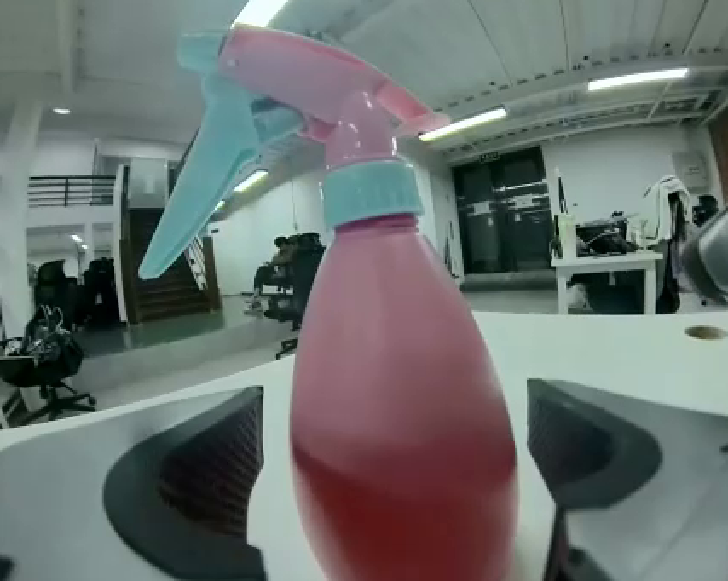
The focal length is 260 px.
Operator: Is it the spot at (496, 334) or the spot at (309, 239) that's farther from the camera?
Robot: The spot at (309, 239).
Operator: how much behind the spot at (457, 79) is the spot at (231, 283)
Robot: 8 feet.
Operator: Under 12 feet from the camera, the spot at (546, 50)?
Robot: Yep.
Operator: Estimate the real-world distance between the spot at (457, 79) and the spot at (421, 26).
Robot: 3 feet.
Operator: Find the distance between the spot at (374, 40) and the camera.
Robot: 6 feet.
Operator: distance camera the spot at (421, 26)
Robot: 5 feet.
